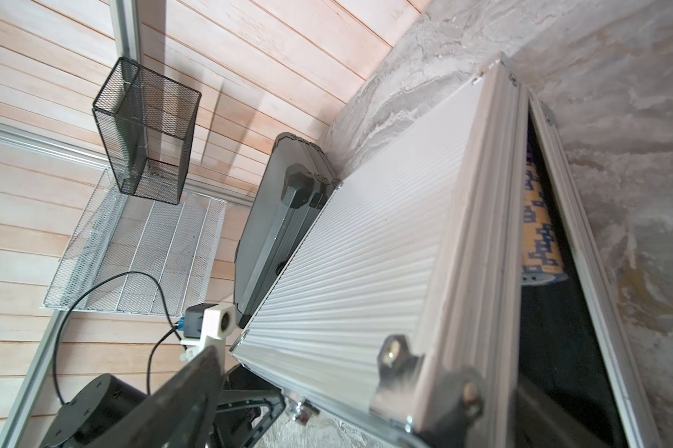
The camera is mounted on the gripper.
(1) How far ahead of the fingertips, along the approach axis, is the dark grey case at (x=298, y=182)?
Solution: Roughly 11.6 in.
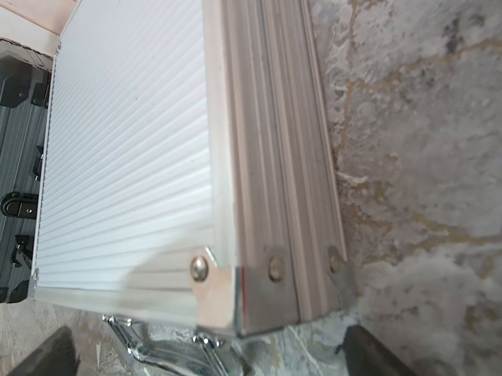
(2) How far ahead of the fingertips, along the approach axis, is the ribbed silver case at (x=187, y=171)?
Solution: Roughly 0.8 in.
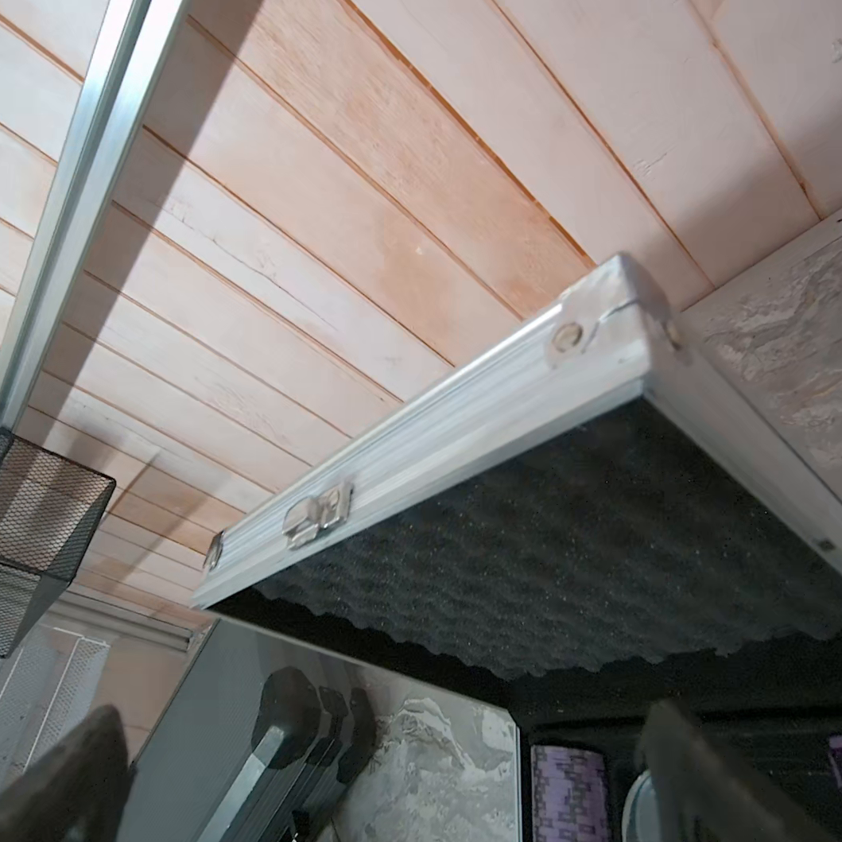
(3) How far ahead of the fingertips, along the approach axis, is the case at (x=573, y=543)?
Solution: Roughly 3.2 in.
